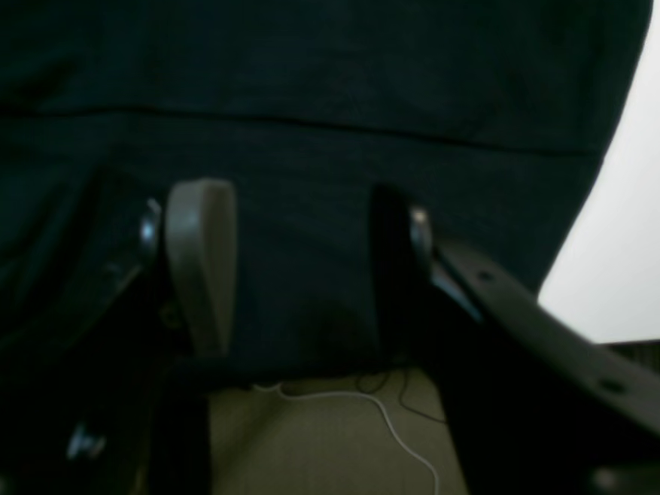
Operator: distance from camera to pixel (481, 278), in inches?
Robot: 3.1 in
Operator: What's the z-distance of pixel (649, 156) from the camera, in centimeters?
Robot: 19.1 cm
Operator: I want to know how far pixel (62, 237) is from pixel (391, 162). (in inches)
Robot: 5.0 in
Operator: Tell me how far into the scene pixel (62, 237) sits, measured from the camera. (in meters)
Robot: 0.139 m
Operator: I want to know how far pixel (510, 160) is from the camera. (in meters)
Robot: 0.178 m
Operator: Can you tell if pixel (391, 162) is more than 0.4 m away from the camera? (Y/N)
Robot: N
